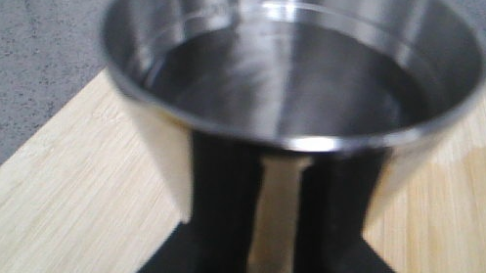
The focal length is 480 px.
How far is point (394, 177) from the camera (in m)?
0.063
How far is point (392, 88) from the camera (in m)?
0.104
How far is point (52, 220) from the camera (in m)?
0.203
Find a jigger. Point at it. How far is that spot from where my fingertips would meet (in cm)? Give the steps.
Where the fingertips would meet: at (264, 218), depth ≈ 11.6 cm
Jigger: at (289, 81), depth ≈ 11.3 cm
Ahead = object depth - fingertip depth = 11.3 - 11.6 = -0.3 cm
Right of the fingertips ≈ 0.6 cm
Down from the fingertips ≈ -3.3 cm
Distance = √(ahead² + right² + down²) = √((-0.3)² + 0.6² + (-3.3)²) = 3.4 cm
